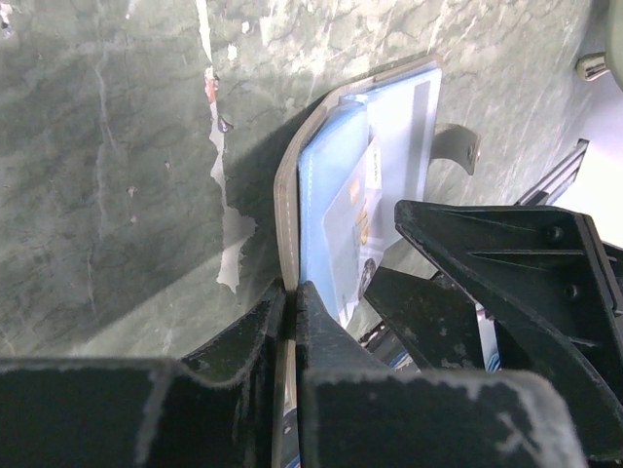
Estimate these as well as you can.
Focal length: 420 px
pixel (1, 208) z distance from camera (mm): 100
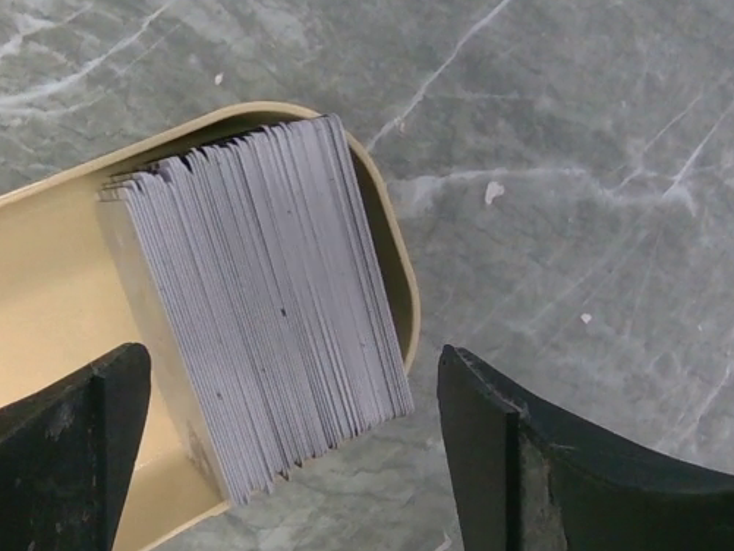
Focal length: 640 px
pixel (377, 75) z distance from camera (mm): 228
